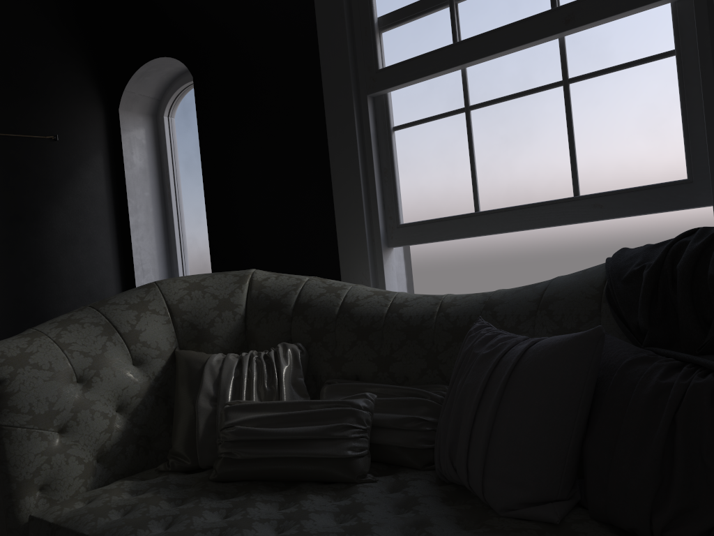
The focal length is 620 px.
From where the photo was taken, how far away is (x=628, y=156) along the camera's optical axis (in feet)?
7.53

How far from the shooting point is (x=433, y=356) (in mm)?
2082

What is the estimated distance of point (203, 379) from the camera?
7.27ft

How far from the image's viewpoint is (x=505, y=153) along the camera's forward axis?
8.48ft

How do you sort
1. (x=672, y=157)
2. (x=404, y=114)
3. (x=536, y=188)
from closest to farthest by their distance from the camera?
(x=672, y=157) → (x=536, y=188) → (x=404, y=114)

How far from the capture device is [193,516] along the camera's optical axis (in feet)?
5.47

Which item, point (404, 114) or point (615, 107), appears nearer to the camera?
point (615, 107)

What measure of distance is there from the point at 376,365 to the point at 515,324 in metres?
0.53

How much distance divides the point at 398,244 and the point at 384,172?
35 cm

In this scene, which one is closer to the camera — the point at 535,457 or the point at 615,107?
the point at 535,457

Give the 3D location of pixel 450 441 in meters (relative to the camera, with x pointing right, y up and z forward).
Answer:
(0.25, -0.43, 1.65)

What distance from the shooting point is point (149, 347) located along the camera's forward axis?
2.35 m

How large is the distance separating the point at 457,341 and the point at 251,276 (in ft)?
3.27

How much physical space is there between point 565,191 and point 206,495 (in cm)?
172

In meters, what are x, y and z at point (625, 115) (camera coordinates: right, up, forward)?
(0.99, 0.61, 2.29)

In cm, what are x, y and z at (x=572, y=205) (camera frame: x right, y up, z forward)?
(84, 29, 240)

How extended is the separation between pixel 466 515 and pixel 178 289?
1515 mm

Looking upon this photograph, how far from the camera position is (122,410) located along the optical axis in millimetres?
2249

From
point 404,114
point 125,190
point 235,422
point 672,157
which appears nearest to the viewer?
point 235,422

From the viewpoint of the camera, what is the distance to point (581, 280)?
1.87 metres

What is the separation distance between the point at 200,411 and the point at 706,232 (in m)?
1.65

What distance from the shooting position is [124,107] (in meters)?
4.35

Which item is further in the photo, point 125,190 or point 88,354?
point 125,190
